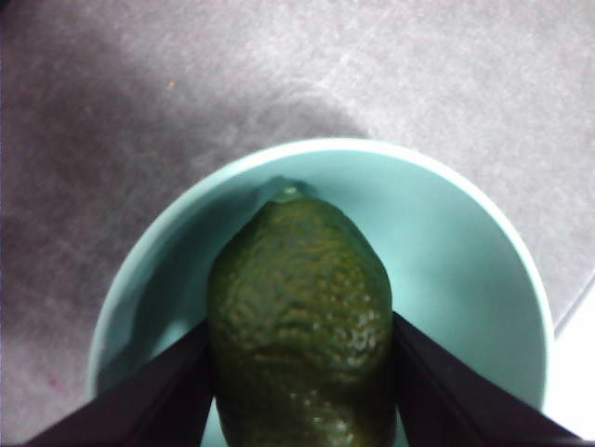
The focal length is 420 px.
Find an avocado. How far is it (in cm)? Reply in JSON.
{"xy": [300, 307], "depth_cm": 8.7}
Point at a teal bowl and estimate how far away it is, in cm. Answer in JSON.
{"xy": [466, 283], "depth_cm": 13.4}
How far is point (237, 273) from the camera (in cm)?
9.3
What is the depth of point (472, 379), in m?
0.084
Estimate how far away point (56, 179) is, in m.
0.145
